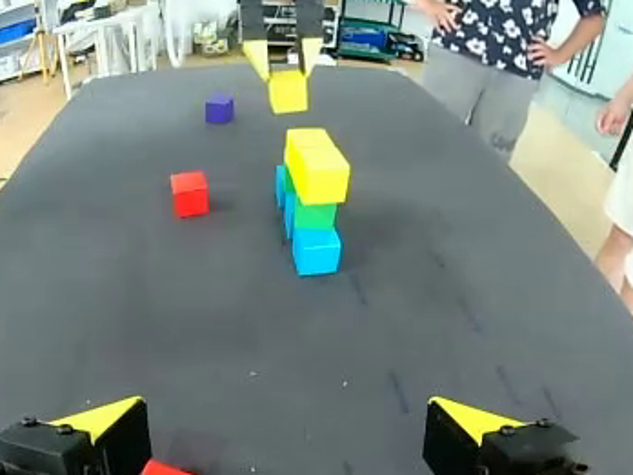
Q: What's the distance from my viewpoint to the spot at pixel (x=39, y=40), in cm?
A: About 278.9cm
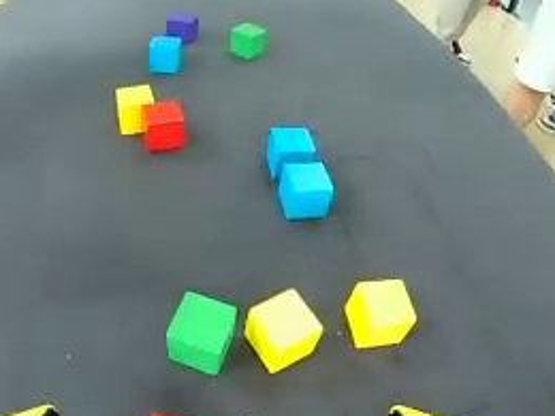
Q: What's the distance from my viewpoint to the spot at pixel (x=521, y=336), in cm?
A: About 28.8cm
